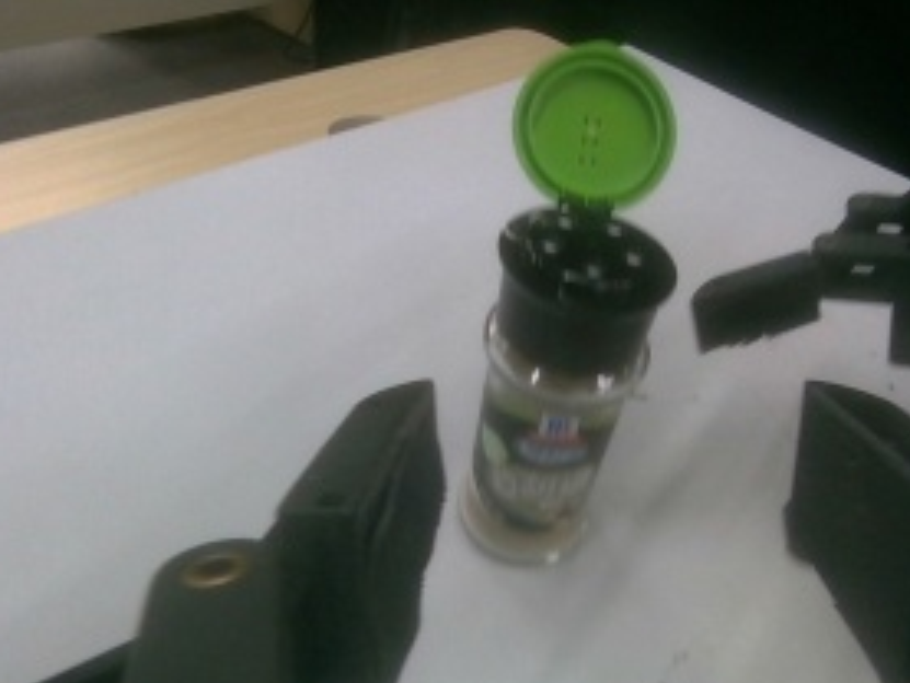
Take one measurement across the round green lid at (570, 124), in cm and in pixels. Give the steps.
Physical size: about 3.9 cm
Edge pixels: (514, 124), (671, 124)
Size in the image = 671 - 514 = 157 px
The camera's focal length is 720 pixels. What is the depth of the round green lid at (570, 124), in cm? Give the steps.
Depth = focal length * physical size / size in the image = 720 * 3.9 / 157 = 17.9 cm
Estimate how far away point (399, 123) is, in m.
0.401
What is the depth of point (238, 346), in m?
0.261
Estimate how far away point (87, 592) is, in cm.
19.0
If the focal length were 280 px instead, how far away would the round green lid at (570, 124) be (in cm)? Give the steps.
Depth = focal length * physical size / size in the image = 280 * 3.9 / 157 = 7.0 cm
